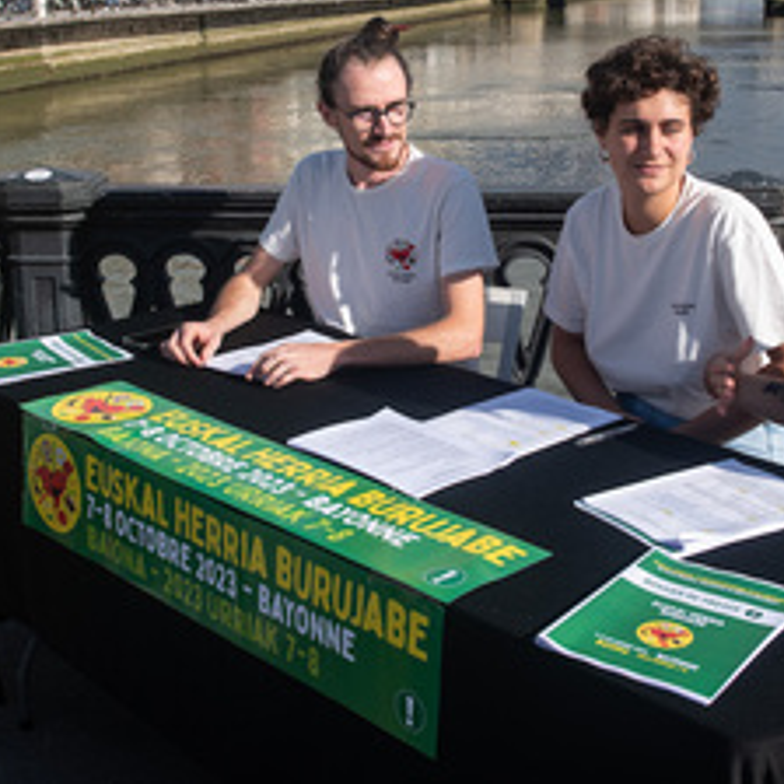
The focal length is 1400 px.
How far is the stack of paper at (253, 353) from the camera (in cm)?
282.3
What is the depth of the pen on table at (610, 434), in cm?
233.4
